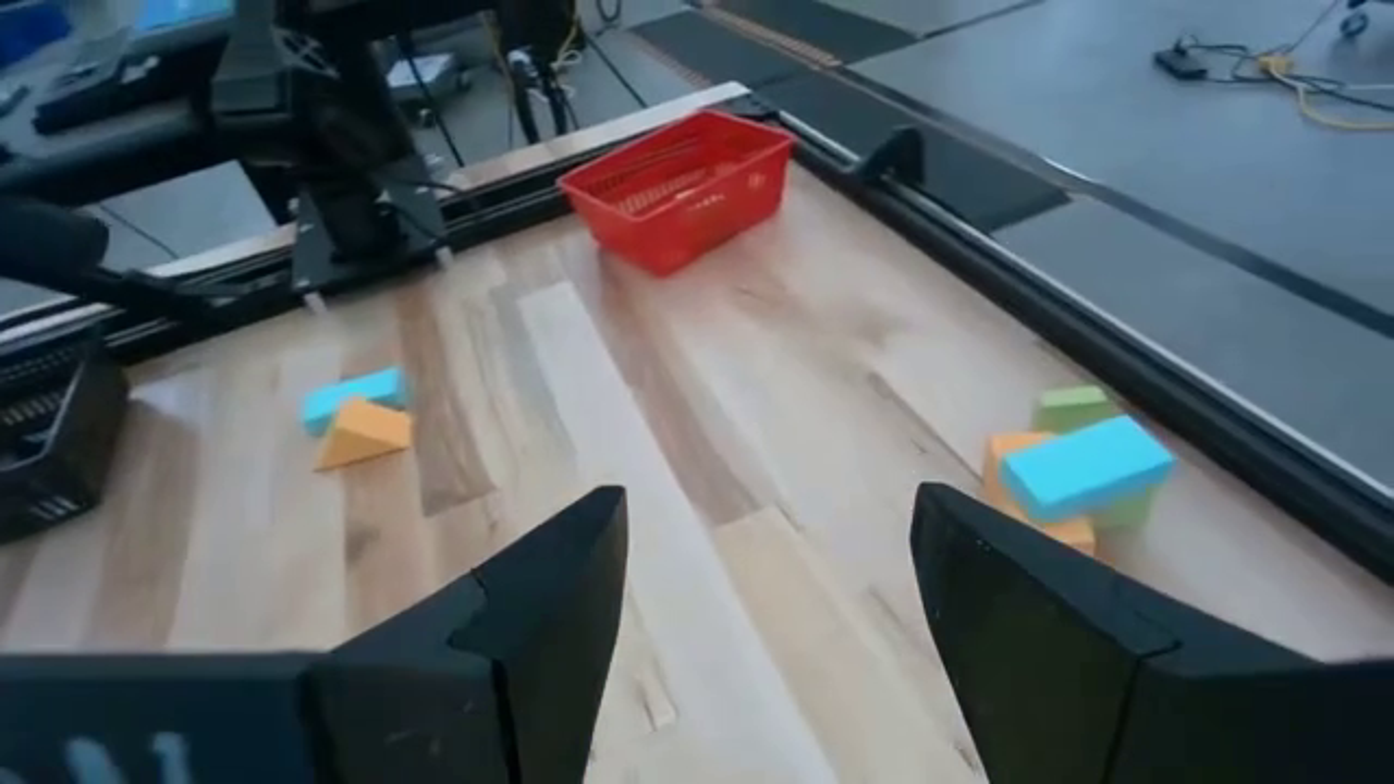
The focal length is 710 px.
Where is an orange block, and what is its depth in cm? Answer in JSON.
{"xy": [371, 432], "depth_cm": 42.0}
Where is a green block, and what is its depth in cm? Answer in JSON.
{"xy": [1072, 406], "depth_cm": 33.1}
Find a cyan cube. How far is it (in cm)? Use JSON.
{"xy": [1105, 460], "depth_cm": 28.7}
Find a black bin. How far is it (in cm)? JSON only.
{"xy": [75, 388], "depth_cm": 44.4}
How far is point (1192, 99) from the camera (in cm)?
249.4
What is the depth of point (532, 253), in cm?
58.0
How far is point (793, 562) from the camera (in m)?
0.327
